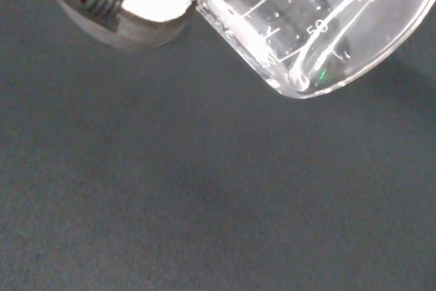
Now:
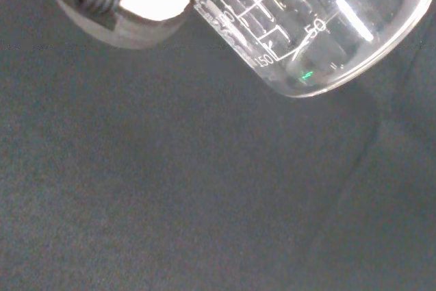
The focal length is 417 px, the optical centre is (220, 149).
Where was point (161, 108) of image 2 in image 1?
[225, 147]
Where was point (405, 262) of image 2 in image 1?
out of view
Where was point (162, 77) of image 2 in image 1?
[223, 114]
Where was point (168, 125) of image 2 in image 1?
[234, 164]
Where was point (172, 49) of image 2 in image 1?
[231, 86]
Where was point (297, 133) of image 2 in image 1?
[389, 163]
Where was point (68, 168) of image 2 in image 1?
[134, 216]
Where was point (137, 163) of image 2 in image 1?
[205, 207]
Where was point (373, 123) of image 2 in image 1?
out of view
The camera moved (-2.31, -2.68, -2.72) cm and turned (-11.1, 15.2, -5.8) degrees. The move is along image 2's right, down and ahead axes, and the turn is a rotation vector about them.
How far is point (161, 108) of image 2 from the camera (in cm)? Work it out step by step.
Match in image 1: (225, 147)
Lens distortion: small
Without the rotation = (225, 147) rotated by (11.1, -15.2, 5.8) degrees = (115, 58)
Disparity in y = 58 - 108 = -50 px
Pixels from centre = 58 - 149 = -91 px
Depth = (focal length * move down - pixels from centre * move ahead) / disparity = (417 * (-2.68) - (-91) * (-2.72)) / (-50) = (-1117.56 - 247.52) / (-50) = -1365.08 / (-50) = 27.3 cm
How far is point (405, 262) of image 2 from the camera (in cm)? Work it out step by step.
Match in image 1: out of view, so can't triangulate
Depth ≈ 38.8 cm
